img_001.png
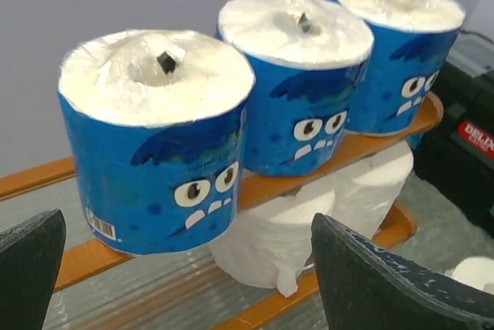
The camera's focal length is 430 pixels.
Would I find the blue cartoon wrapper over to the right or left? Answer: left
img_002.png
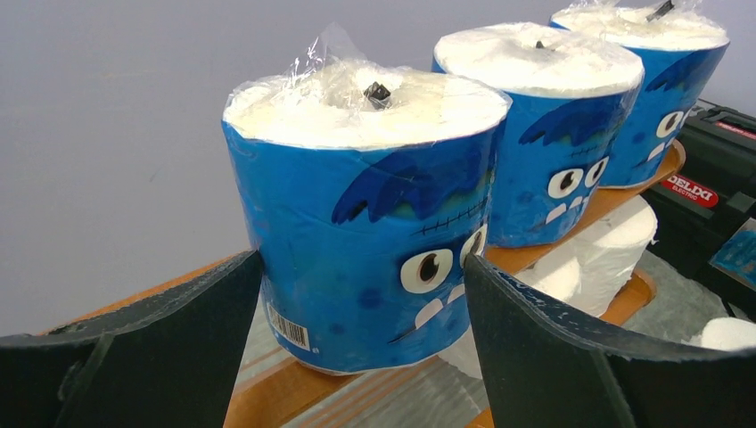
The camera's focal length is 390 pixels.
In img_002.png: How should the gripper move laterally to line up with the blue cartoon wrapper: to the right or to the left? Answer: right
